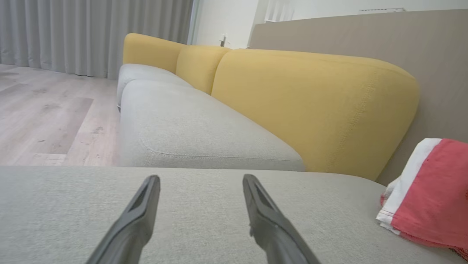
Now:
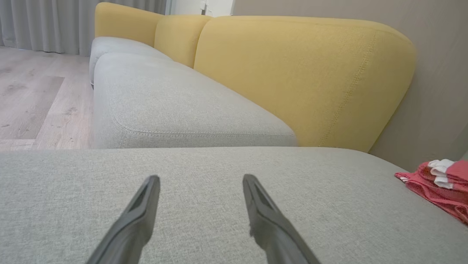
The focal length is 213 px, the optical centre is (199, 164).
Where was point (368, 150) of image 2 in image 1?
[375, 178]
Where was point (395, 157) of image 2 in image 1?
hidden
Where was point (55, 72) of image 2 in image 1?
[85, 94]
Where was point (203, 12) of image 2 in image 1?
[222, 43]
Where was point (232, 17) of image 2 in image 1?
[248, 50]
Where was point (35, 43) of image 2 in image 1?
[68, 66]
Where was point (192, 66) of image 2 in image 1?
[210, 93]
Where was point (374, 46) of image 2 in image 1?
[375, 82]
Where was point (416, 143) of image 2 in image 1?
hidden
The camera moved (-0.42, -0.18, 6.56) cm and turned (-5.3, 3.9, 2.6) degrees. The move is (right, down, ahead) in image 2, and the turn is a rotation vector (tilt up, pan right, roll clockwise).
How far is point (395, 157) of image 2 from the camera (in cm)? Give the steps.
In image 1: hidden, so can't triangulate
Depth ≈ 71.2 cm
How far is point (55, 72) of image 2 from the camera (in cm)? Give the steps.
In image 1: (85, 94)
Lens distortion: small
With the camera's turn undone = (85, 94) rotated by (5.3, -3.9, -2.6) degrees = (57, 74)
Disparity in x = 57 - 55 = 2 px, too small to triangulate
Depth ≈ 184.6 cm
